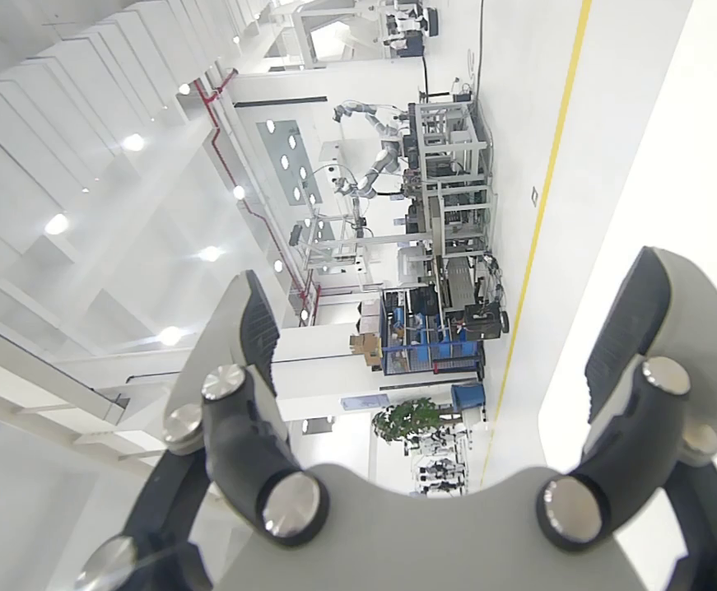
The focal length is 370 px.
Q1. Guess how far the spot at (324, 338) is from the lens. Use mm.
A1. Depth: 6531 millimeters.

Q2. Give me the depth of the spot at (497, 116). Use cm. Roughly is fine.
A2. The spot at (497, 116) sits about 334 centimeters away.

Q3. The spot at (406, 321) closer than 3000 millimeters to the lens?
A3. nope

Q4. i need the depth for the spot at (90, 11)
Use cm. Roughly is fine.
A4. About 300 centimeters.

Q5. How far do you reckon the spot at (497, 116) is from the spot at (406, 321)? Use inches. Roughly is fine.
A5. About 124 inches.

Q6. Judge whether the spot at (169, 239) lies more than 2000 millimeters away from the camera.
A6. yep

